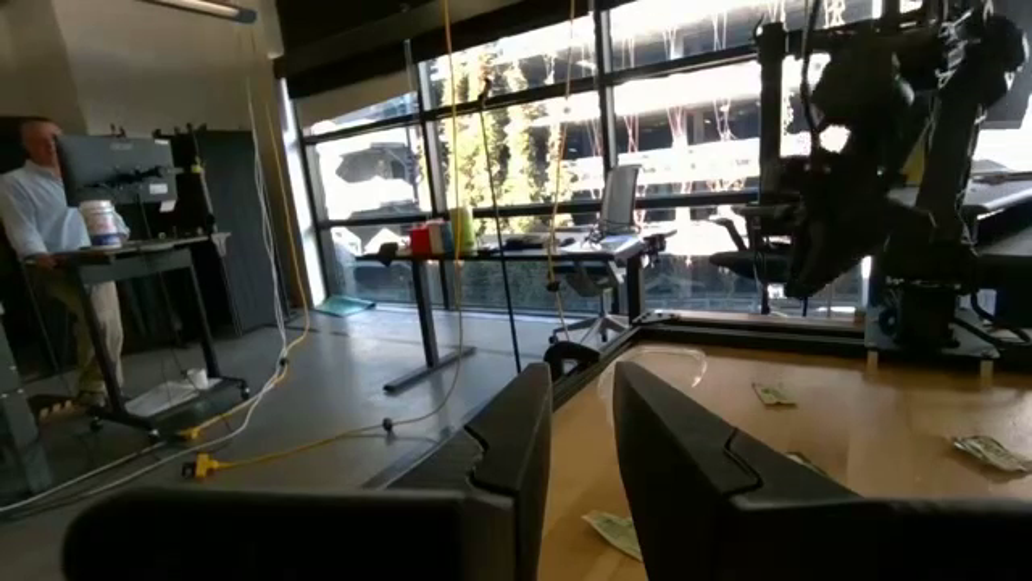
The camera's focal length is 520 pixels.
<question>Give me the width of the monitor seen at (120,170), please. Tell me briefly.</question>
<answer>The monitor seen at (120,170): about 1.0 ft.</answer>
